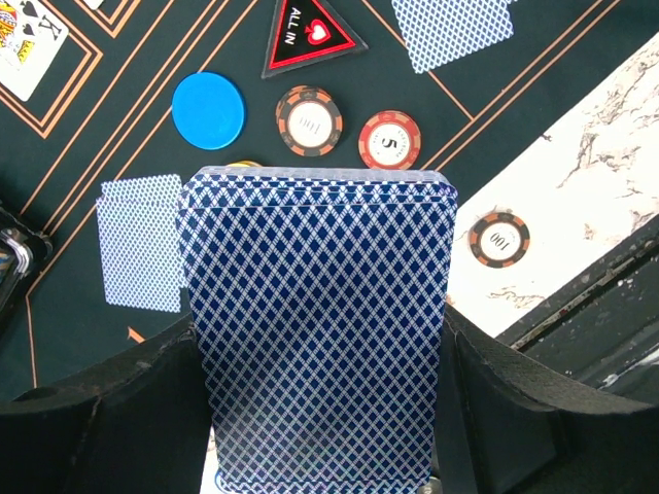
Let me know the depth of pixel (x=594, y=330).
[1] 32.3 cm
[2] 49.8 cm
1

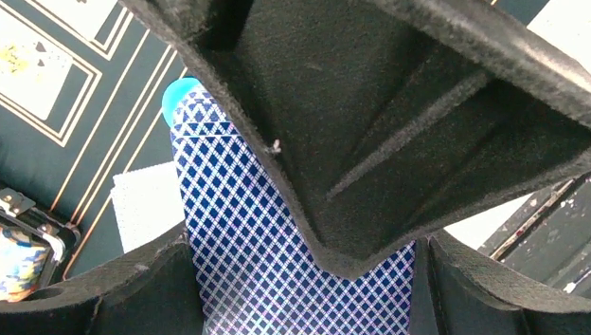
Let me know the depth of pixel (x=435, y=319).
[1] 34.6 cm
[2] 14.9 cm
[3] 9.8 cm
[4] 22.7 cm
3

